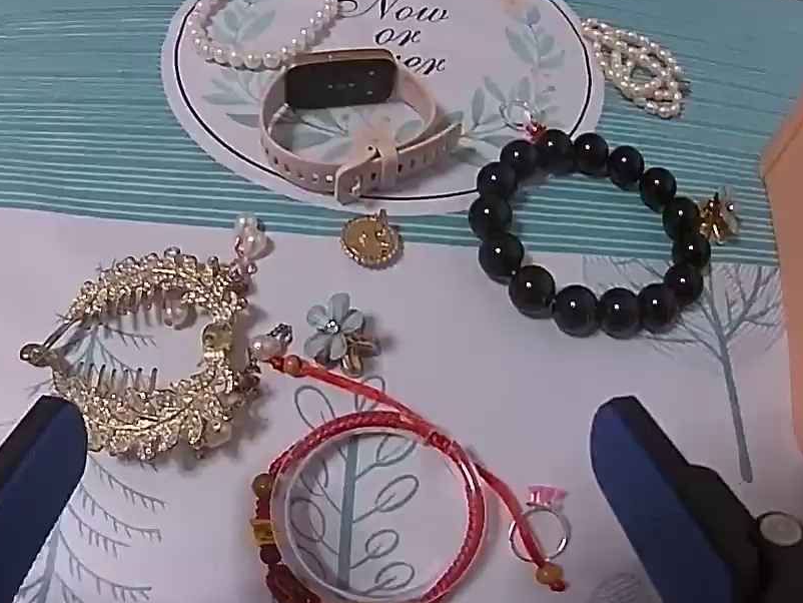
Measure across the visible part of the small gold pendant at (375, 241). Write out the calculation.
Real span ≈ 2.1 cm
Opposite edges: (342, 247), (402, 237)
Span in the image = sqrt((402 - 342)^2 + (247 - 237)^2) = 61 px
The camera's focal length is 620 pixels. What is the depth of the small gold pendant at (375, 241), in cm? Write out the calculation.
Depth = focal length * real span / span in the image = 620 * 2.1 / 61 = 21.3 cm
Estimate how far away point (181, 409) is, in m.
0.164
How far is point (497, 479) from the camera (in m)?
0.160
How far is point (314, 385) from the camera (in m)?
0.179
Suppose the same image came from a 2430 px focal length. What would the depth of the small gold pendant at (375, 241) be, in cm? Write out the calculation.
Depth = focal length * real span / span in the image = 2430 * 2.1 / 61 = 83.7 cm
